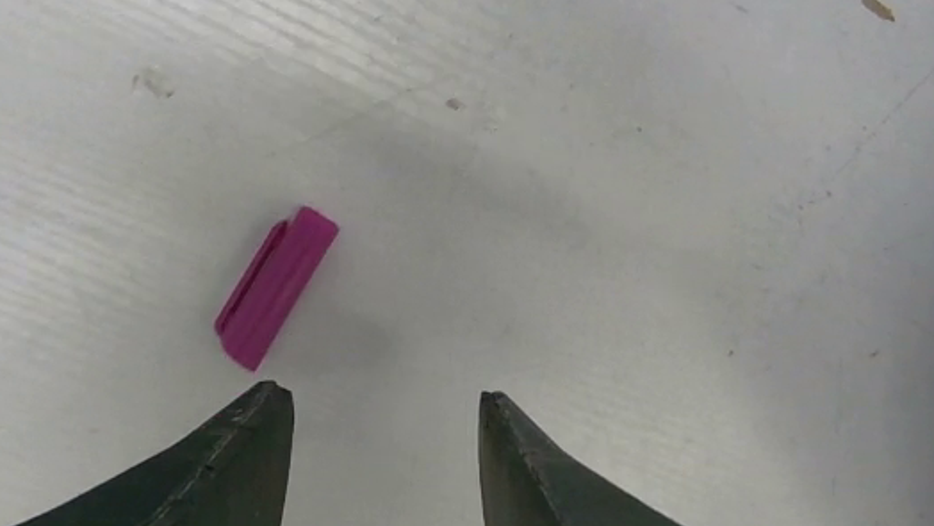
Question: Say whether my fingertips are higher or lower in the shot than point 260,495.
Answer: Higher

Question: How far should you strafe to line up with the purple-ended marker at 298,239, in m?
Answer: Left by 0.023 m

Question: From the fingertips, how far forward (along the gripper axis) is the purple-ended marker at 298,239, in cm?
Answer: 5.4 cm

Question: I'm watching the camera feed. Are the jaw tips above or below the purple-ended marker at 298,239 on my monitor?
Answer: Below

